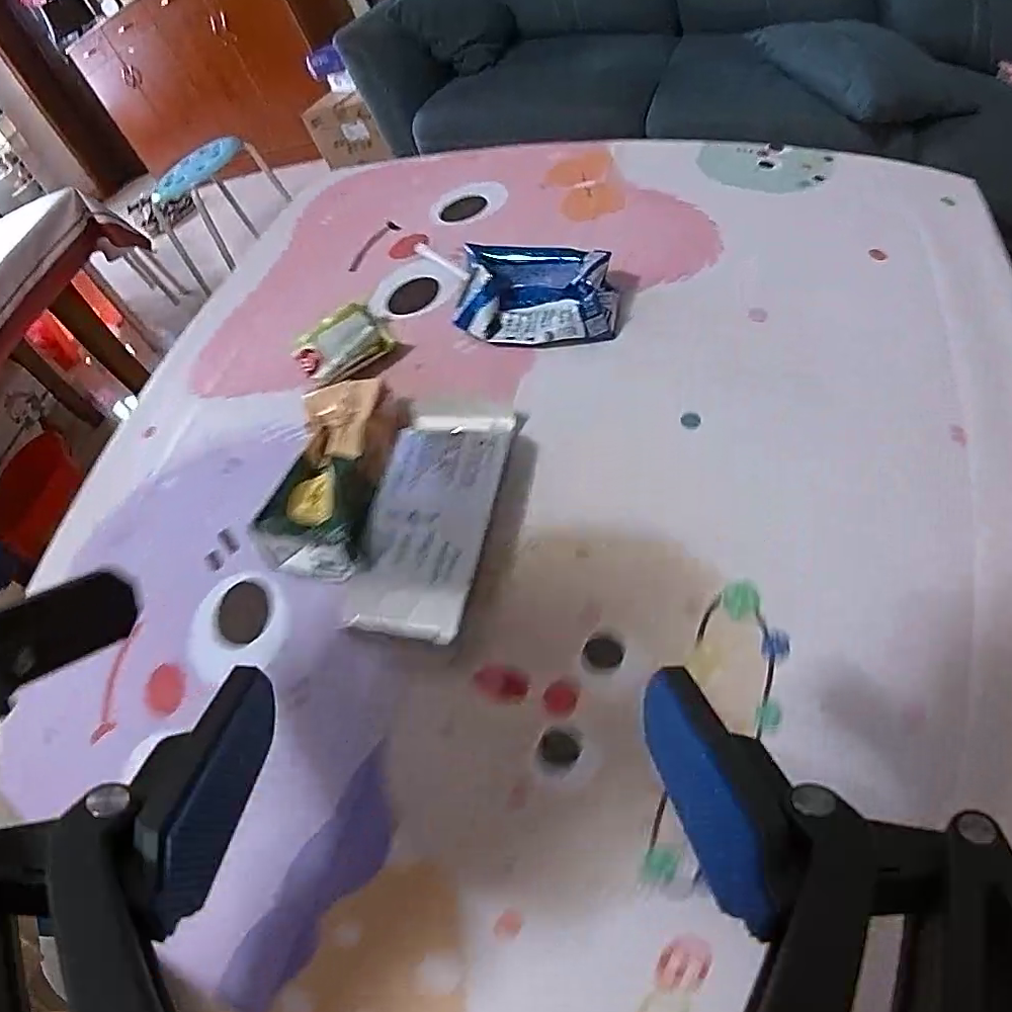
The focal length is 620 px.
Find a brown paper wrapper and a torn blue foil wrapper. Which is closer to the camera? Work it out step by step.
Brown paper wrapper: at (343, 411), depth ≈ 32.6 cm
Torn blue foil wrapper: at (538, 294), depth ≈ 36.1 cm
Depths: 32.6 < 36.1
Closer to the camera: brown paper wrapper
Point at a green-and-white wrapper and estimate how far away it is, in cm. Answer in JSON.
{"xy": [346, 340], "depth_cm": 39.7}
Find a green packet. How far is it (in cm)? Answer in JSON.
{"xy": [316, 512], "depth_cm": 29.9}
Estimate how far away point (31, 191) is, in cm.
302.2
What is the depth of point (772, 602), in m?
0.240
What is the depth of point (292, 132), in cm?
216.3
